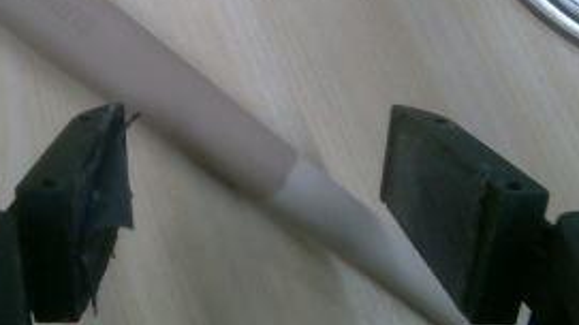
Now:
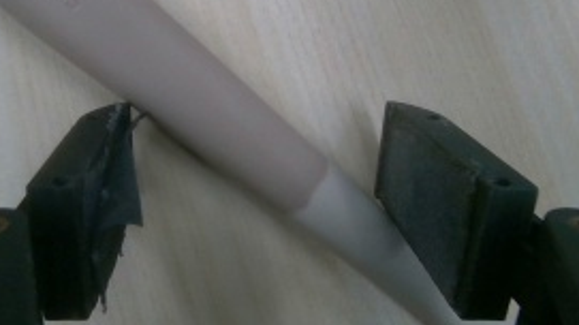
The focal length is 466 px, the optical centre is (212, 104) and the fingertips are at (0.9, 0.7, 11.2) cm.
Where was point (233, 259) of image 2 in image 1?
[221, 254]
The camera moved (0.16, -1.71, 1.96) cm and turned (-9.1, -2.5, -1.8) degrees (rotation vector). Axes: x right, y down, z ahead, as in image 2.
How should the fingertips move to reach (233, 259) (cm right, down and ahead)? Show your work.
In image 1: (221, 254)
Lens distortion: small
With the camera's turn undone = (221, 254) rotated by (9.1, 2.5, 1.8) degrees = (237, 176)
Parallax in y = 176 - 259 = -83 px
Pixels from centre = 176 - 104 = 72 px
Depth = (focal length · move down - pixels from centre · move ahead) / parallax = (466 · (-1.71) - 72 · 1.96) / (-83) = (-796.86 - 141.12) / (-83) = -937.98 / (-83) = 11.3 cm
Right of the camera = (x - centre x) · depth / focal length = (233 - 212) · 11.3 / 466 = 0.5 cm
Down from the camera = (y - centre y) · depth / focal length = (259 - 104) · 11.3 / 466 = 3.8 cm
Offset = (right, down, depth) - fingertips = (0.5, 3.8, 11.3) - (0.9, 0.7, 11.2) = (-0.4, 3.1, 0.1) cm
Between the fingers? no
